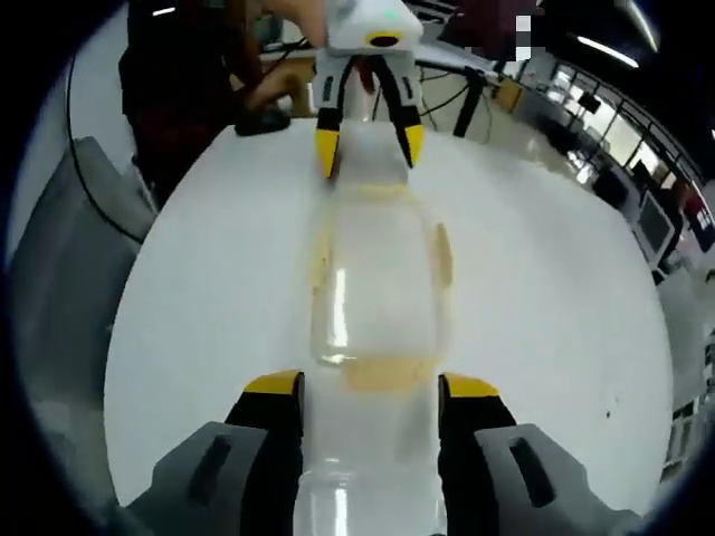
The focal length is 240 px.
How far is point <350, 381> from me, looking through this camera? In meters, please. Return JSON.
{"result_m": 0.157}

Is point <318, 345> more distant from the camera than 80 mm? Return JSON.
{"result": true}

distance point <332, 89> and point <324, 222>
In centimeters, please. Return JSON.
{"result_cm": 13.1}

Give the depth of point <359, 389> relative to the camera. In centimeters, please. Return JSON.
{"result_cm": 15.5}

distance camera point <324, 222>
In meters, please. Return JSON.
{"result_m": 0.227}

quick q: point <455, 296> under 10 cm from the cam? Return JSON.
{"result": false}

